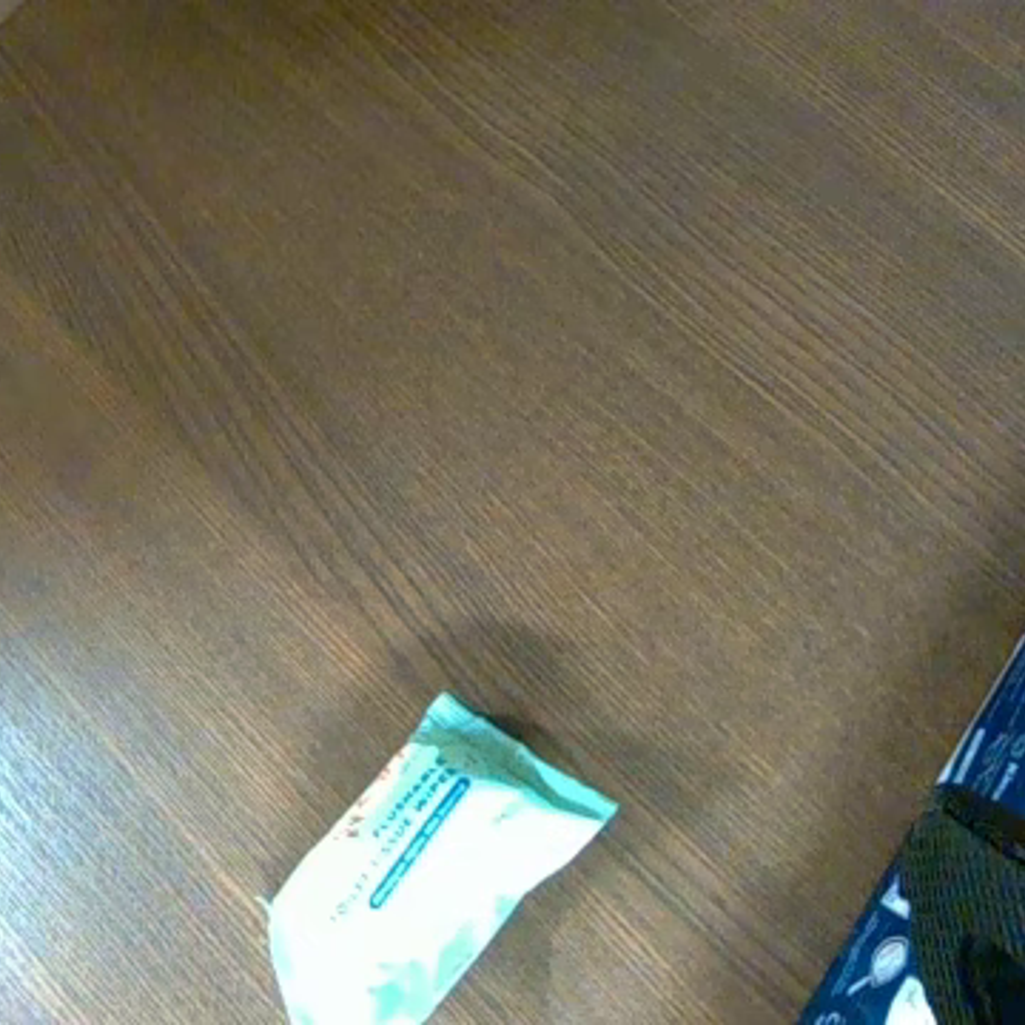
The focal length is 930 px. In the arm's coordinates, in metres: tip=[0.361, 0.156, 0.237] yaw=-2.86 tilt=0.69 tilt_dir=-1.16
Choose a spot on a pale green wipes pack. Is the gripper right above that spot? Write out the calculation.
Pale green wipes pack: at (471, 821)
Going straight down, the gripper lands at: (525, 766)
Offset right in the picture ≈ -0.016 m
Offset up in the picture ≈ -0.017 m
Picture right, in the arm's axes = (cos(yaw), sin(yaw)) = (cos(-2.86), sin(-2.86)) = (-0.961, -0.278)
Picture up, in the arm's axes = (-sin(yaw), cos(yaw)) = (0.278, -0.961)
Move = offset right × picture right + offset up × picture up = -0.016 × (-0.961, -0.278) + (-0.017) × (0.278, -0.961) = (0.011, 0.021) m
New position = tip + move = (0.361, 0.156) + (0.011, 0.021) = (0.372, 0.177) m
Length of the move = √(0.011² + 0.021²) = 0.024 m
Lined up (within 0.02 m)? 0.024 ≥ 0.02, so no
